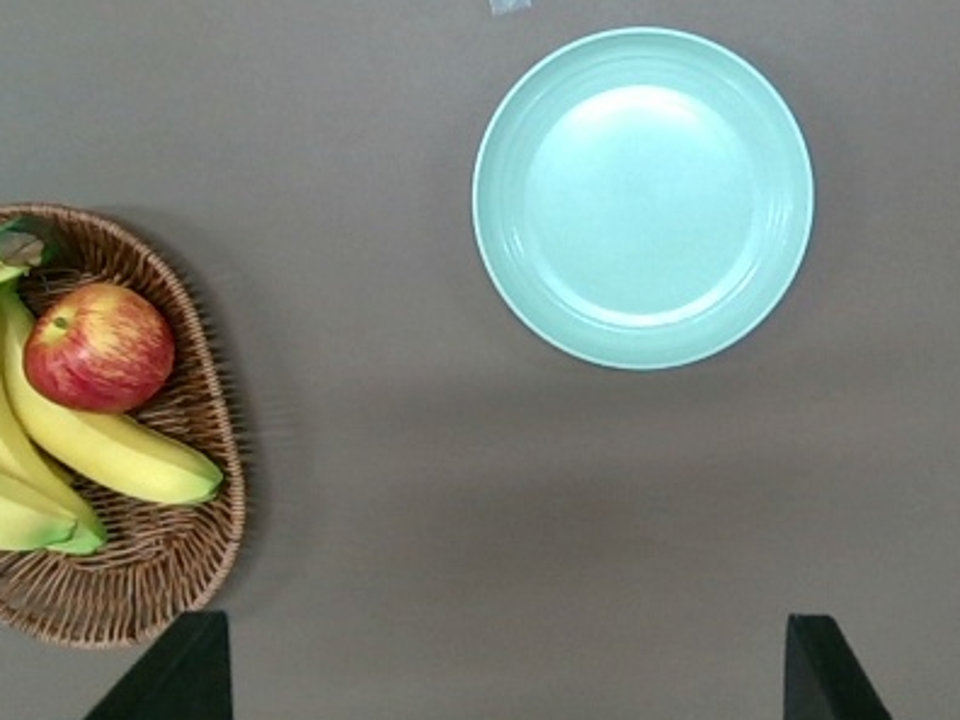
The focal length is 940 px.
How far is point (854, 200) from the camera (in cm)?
56.3
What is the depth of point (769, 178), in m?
0.553
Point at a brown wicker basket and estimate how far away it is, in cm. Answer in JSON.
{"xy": [166, 558], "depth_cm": 60.2}
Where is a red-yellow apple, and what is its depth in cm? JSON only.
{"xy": [103, 347], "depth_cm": 52.9}
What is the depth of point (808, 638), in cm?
14.0
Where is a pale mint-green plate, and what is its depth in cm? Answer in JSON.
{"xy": [646, 190], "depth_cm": 56.2}
